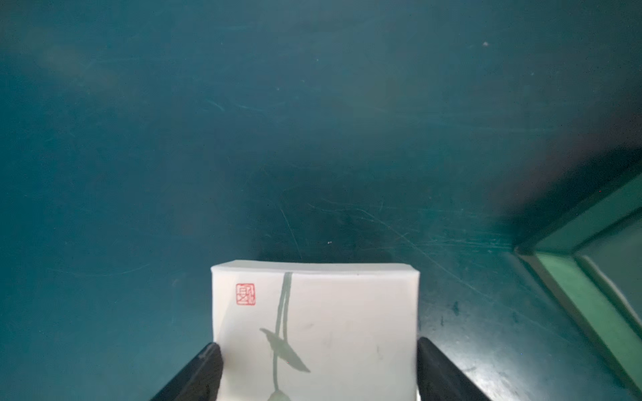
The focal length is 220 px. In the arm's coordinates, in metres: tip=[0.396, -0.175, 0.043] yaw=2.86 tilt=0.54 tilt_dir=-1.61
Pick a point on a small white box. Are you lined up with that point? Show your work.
Small white box: at (347, 312)
Going straight down, the gripper lands at: (318, 338)
Offset right in the picture ≈ 0.012 m
Offset up in the picture ≈ 0.015 m
Picture right, in the arm's axes = (cos(yaw), sin(yaw)) = (cos(2.86), sin(2.86)) = (-0.961, 0.278)
Picture up, in the arm's axes = (-sin(yaw), cos(yaw)) = (-0.278, -0.961)
Move = offset right × picture right + offset up × picture up = 0.012 × (-0.961, 0.278) + 0.015 × (-0.278, -0.961) = (-0.016, -0.011) m
Goal = tip + move = (0.396, -0.175) + (-0.016, -0.011) = (0.380, -0.186) m
Length of the move = √((-0.016)² + (-0.011)²) = 0.019 m
Lined up (within 0.02 m)? 0.019 < 0.02, so yes
